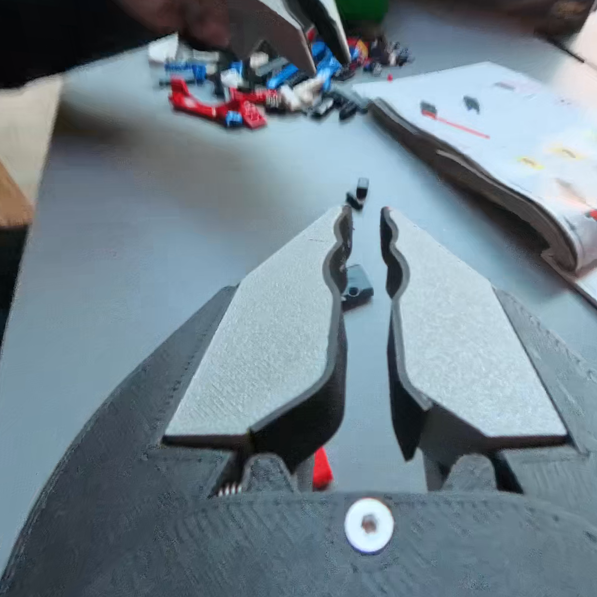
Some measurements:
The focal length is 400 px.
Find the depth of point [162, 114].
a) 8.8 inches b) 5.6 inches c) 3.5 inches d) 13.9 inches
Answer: d
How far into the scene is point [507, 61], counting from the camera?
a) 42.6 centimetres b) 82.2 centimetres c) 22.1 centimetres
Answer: a
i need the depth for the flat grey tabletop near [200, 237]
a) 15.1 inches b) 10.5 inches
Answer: b
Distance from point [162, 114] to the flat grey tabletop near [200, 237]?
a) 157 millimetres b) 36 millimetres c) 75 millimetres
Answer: a
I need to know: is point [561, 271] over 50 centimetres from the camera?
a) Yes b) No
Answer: b
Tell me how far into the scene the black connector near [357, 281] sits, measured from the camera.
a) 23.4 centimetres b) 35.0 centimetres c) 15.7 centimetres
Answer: a
